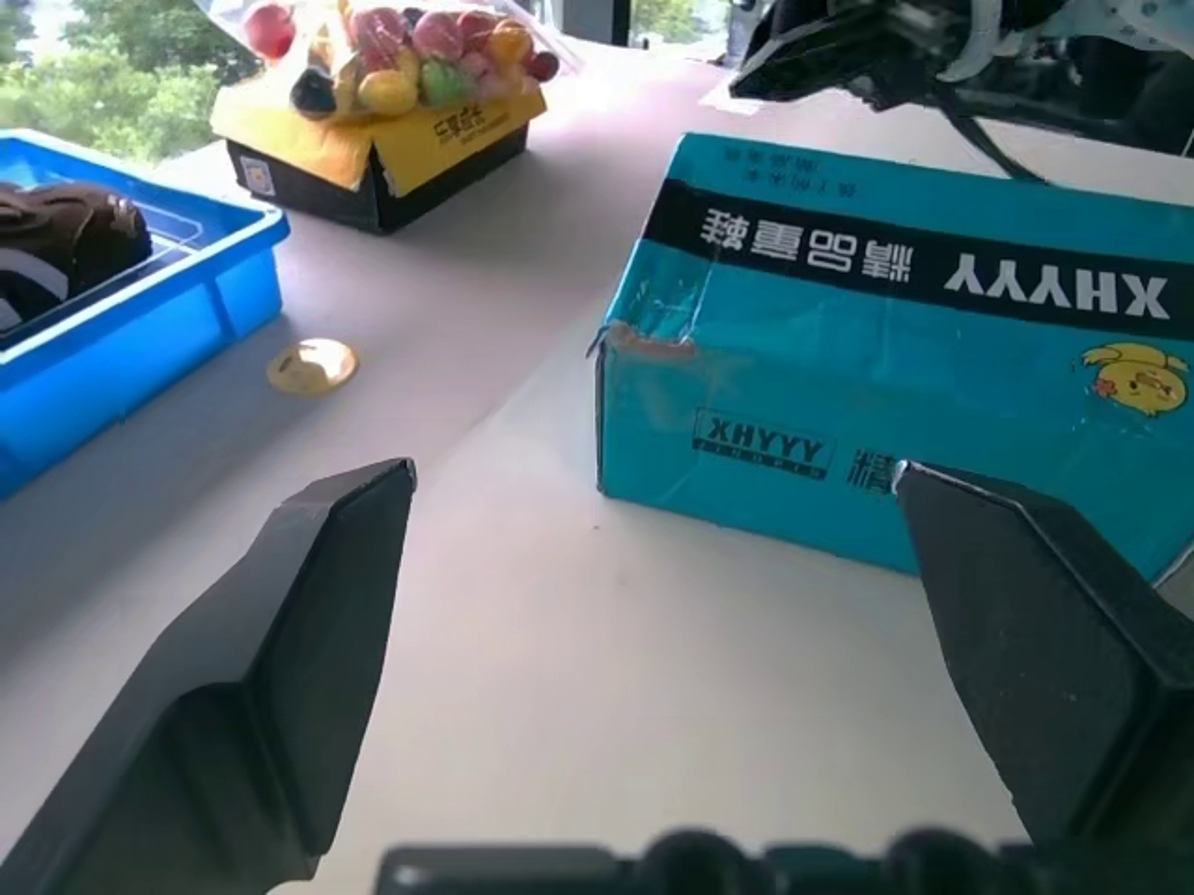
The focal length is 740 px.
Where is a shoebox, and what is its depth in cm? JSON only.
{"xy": [913, 373], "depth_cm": 24.2}
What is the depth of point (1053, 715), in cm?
7.0
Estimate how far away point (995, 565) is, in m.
0.08
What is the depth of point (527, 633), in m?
0.27
